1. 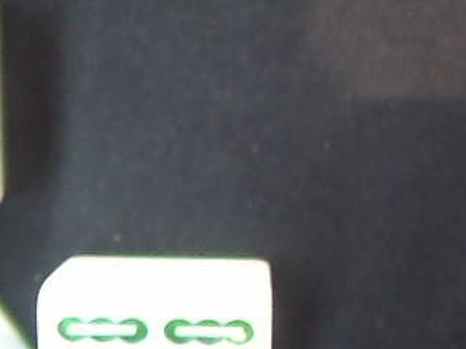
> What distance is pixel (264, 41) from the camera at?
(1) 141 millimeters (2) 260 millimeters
(1) 141 millimeters
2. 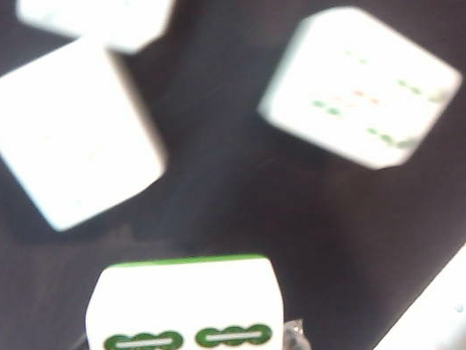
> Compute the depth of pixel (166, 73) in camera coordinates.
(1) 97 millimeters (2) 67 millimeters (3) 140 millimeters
(3) 140 millimeters
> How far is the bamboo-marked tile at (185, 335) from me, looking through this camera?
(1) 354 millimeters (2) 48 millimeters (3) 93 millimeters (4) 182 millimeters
(3) 93 millimeters
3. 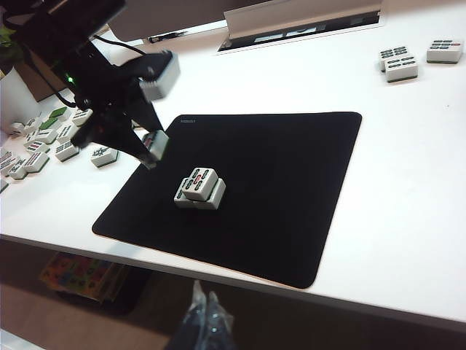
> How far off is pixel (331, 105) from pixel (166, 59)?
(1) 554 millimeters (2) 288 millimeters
(2) 288 millimeters
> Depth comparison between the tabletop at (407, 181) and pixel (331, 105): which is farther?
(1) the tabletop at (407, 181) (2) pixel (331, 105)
(2) pixel (331, 105)
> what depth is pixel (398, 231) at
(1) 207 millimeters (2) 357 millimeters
(2) 357 millimeters
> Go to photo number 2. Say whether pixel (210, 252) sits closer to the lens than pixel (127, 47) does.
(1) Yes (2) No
(2) No
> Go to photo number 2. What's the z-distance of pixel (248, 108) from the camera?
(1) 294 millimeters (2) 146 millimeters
(2) 146 millimeters
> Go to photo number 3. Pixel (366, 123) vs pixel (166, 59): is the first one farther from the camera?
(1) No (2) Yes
(2) Yes
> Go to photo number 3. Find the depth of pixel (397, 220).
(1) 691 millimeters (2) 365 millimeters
(2) 365 millimeters
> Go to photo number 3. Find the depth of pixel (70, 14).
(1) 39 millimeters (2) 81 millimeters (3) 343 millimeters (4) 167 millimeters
(3) 343 millimeters
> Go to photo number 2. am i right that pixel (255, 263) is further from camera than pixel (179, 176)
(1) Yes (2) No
(2) No
